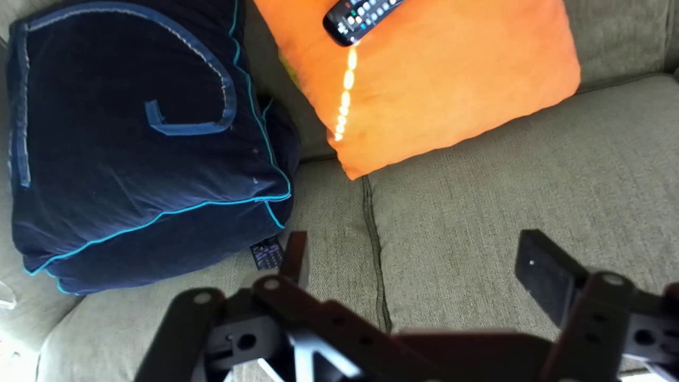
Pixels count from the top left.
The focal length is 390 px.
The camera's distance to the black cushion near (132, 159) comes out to 49 centimeters.
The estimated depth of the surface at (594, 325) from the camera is 9 centimeters.
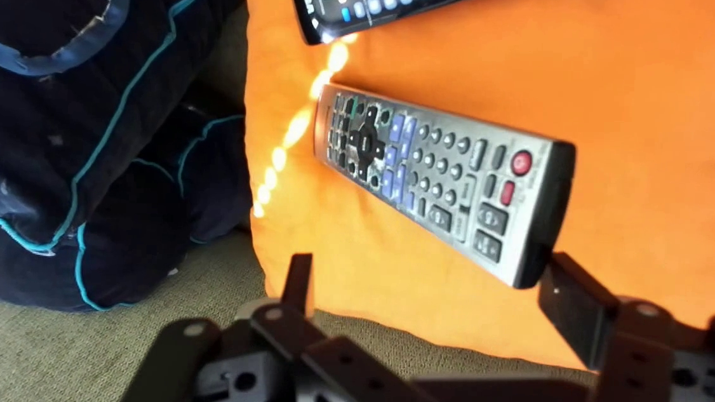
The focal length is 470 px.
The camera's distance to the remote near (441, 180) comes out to 19 centimeters.
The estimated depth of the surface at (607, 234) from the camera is 26 centimeters.
